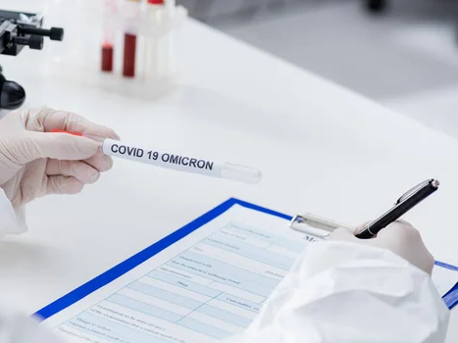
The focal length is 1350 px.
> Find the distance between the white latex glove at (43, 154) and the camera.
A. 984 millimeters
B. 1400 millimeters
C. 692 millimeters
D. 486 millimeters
A
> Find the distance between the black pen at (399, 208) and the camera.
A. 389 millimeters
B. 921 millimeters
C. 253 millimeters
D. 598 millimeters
B
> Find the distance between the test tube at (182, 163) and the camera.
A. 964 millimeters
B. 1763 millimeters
A
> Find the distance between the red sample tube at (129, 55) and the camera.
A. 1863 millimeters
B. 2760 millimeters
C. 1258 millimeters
C
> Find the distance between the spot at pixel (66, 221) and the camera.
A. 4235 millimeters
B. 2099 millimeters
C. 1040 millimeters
C
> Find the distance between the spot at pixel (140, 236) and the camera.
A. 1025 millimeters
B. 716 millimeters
A
